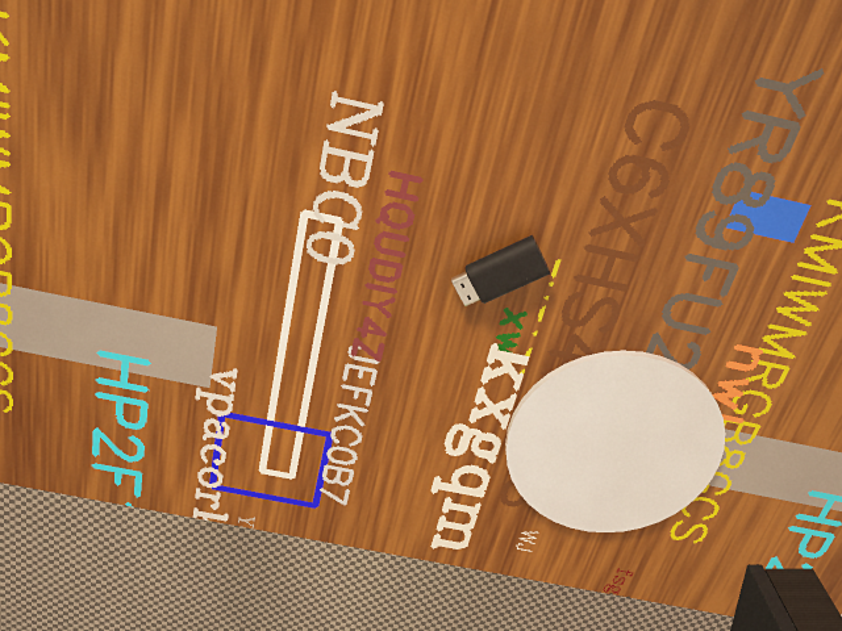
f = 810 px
required lateral move for the plug: right
side offset from the jaws to the coaster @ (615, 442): right 9.6 cm
axial distance tip to the plug: 19.3 cm
